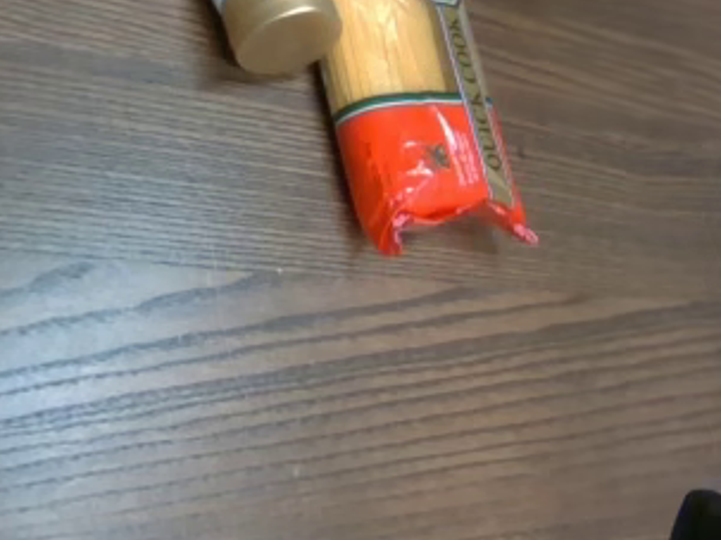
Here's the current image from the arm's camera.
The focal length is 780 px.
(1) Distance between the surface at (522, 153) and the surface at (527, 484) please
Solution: ~16.7 centimetres
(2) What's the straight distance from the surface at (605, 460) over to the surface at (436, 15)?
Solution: ~22.9 centimetres
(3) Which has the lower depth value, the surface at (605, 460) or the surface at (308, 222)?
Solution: The surface at (308, 222)
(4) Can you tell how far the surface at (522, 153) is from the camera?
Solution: ~42.0 centimetres
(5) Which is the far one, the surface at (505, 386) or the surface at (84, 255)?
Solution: The surface at (505, 386)
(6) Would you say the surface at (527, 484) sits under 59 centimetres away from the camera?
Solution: Yes
